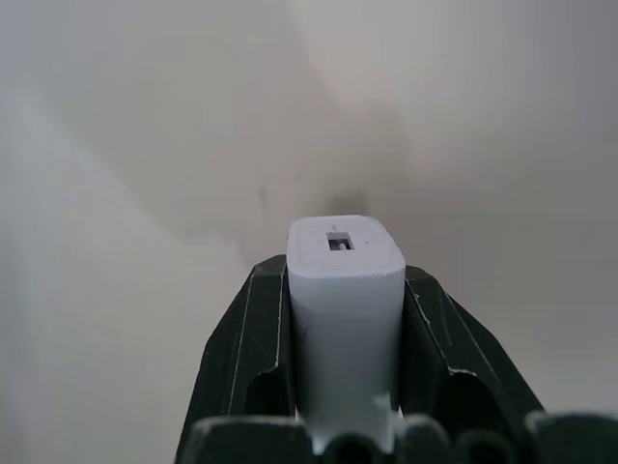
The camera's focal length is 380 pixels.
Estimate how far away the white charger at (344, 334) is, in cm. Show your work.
Actual size ≈ 2.0 cm
Endpoints: (296, 335), (400, 333)
Apparent size = √((400 - 296)² + (335 - 333)²) = 104 px
Distance from the camera = focal length × actual size / apparent size = 380 × 2.0 / 104 = 7.3 cm
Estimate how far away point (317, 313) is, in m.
0.069
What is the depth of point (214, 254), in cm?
12.2
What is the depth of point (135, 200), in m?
0.118
